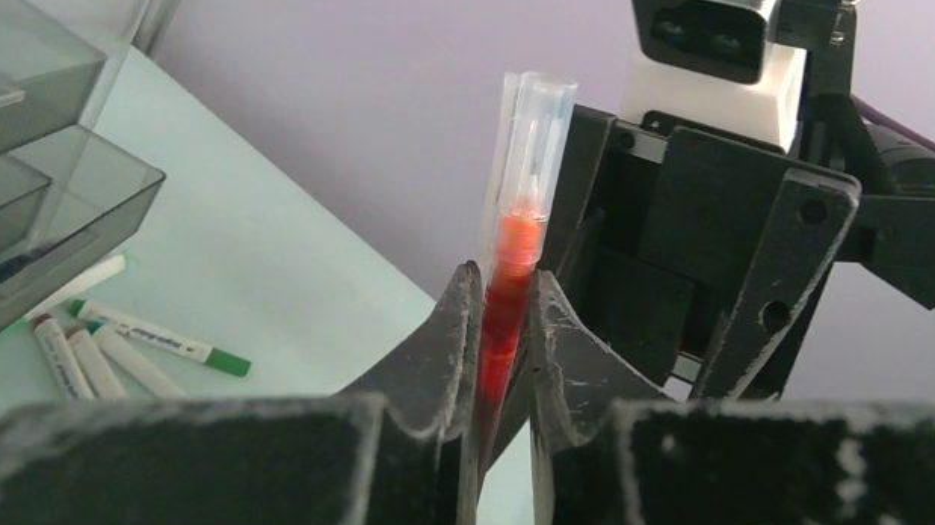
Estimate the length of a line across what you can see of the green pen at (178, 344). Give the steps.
Real size ≈ 12.3 cm
Edge pixels: (70, 303), (247, 371)
Size in pixels = √((247 - 70)² + (371 - 303)²) = 190 px
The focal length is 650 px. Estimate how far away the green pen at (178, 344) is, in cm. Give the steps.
Depth = focal length · real size / size in pixels = 650 · 12.3 / 190 = 42.1 cm
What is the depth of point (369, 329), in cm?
60.7
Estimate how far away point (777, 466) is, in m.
0.03
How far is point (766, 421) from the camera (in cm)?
3.4
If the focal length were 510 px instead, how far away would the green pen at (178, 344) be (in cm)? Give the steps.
Depth = focal length · real size / size in pixels = 510 · 12.3 / 190 = 33.0 cm
